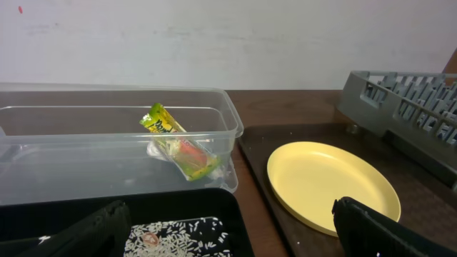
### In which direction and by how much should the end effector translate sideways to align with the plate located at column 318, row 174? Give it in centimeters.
right 14

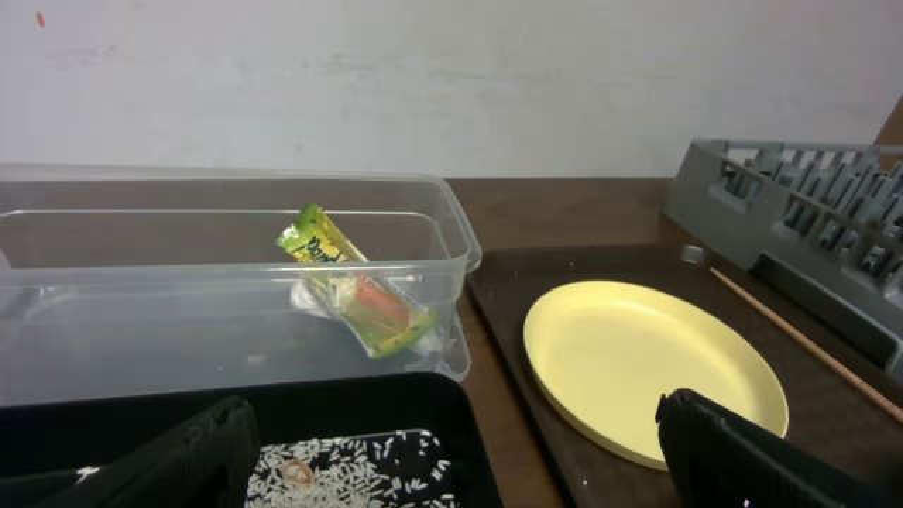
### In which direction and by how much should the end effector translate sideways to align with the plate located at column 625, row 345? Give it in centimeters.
right 14

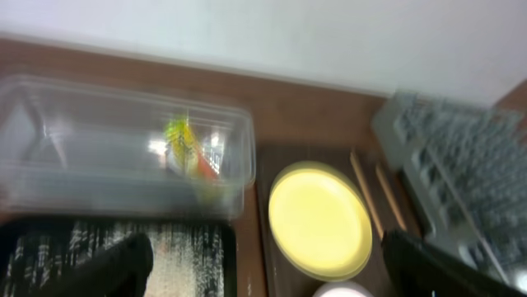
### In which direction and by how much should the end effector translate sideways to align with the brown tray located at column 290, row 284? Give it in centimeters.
right 4

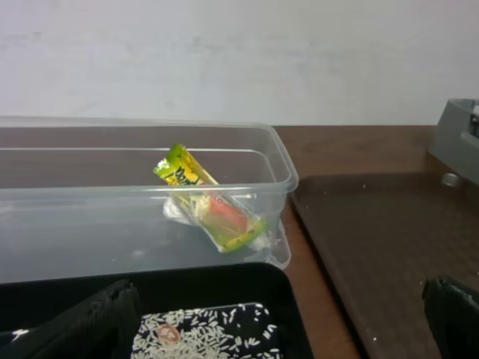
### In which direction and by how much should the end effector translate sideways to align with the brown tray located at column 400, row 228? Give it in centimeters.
right 15

